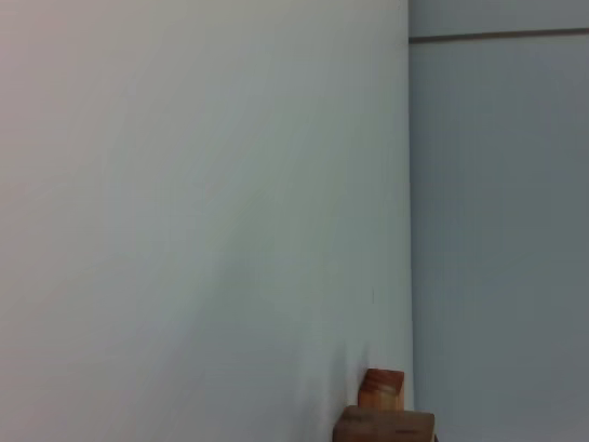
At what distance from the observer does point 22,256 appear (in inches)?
2.29

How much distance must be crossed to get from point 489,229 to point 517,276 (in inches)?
1.77

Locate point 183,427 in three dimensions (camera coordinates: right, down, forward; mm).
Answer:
(-16, 29, 92)

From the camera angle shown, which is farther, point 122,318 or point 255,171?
point 255,171

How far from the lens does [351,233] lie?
0.242m

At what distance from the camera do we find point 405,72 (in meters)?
0.451

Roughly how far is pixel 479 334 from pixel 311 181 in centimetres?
41.5

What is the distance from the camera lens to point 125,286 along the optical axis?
3.00 inches

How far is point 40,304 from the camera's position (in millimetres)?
61

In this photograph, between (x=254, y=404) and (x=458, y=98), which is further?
(x=458, y=98)

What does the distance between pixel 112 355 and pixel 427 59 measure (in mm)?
431

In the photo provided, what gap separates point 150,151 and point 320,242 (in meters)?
0.109

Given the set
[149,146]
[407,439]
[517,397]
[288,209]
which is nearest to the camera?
[149,146]

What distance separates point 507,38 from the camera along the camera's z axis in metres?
0.457

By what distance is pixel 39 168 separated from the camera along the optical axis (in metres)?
0.061

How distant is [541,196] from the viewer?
1.596 ft

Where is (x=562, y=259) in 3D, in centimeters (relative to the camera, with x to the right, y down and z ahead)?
(19.8, 2.9, 50.1)

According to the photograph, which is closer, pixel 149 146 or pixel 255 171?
pixel 149 146

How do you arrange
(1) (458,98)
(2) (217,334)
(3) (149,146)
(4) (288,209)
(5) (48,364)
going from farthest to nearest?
(1) (458,98)
(4) (288,209)
(2) (217,334)
(3) (149,146)
(5) (48,364)

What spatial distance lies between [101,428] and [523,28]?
1.462ft

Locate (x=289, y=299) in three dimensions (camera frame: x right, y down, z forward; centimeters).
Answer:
(-0.1, 1.8, 15.2)

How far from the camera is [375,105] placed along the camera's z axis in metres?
0.304

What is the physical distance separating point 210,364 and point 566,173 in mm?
430
